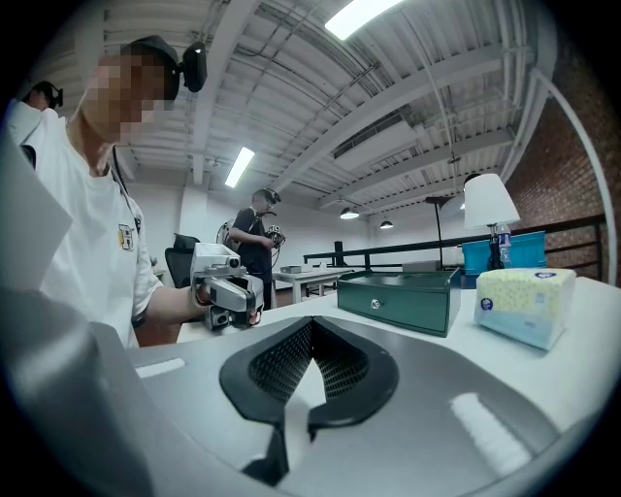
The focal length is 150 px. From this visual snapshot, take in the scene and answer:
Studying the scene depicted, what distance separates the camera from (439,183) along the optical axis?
3304mm

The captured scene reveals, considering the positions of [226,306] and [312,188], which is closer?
[226,306]

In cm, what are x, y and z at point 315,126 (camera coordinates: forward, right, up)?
(200.2, 6.1, 195.1)

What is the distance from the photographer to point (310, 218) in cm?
432.4

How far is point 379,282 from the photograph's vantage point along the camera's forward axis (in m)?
0.263

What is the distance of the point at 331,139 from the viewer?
1986mm

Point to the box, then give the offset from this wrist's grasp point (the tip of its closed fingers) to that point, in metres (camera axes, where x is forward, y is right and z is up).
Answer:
(398, 299), offset (0.110, 0.151, -0.036)

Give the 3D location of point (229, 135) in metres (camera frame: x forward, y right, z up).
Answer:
(1.922, -1.388, 1.864)

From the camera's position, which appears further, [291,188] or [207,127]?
[291,188]

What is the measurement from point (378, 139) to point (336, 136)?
0.693 meters

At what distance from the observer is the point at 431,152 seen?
2285 mm

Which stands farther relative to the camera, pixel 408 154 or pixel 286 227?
pixel 286 227

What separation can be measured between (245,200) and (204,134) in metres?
2.042

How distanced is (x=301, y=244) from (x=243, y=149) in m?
2.761

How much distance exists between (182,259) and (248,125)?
215.1cm

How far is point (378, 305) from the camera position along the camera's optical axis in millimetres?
249

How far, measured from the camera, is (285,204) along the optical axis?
4015 millimetres

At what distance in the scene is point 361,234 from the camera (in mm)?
5172
